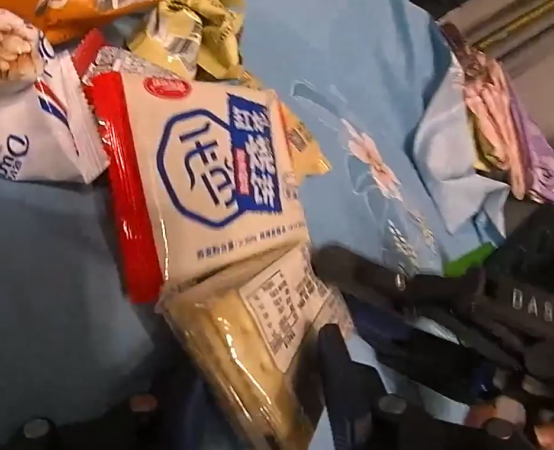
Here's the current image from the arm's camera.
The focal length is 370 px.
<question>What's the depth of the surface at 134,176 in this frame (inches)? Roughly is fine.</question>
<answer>4 inches</answer>
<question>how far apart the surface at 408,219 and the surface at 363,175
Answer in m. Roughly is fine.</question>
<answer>0.09 metres</answer>
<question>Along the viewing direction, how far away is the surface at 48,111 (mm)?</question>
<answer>87 millimetres</answer>
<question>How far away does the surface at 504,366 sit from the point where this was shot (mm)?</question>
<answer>136 millimetres</answer>
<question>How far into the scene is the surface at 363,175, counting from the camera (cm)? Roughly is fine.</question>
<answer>34 centimetres</answer>
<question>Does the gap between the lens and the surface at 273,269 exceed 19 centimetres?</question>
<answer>no</answer>
